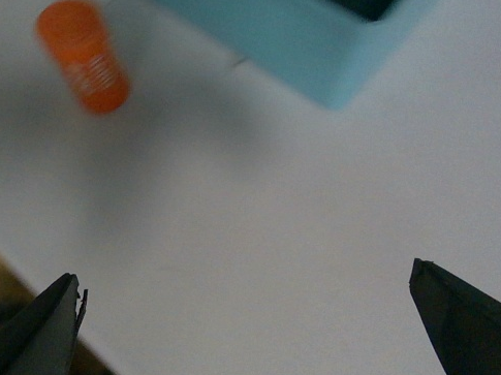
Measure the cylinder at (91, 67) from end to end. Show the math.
Physical size ~ 9.3 cm
Opposite edges: (56, 1), (114, 109)
Size in pixels = sqrt((114 - 56)**2 + (109 - 1)**2) = 123 px
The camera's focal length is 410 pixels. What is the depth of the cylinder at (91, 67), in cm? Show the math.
Distance = focal length * physical size / size in pixels = 410 * 9.3 / 123 = 31.0 cm
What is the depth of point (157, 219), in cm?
31.3
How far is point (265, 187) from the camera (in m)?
0.313
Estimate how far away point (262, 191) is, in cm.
31.2
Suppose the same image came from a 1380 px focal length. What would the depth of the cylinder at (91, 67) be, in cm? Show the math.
Distance = focal length * physical size / size in pixels = 1380 * 9.3 / 123 = 104.3 cm
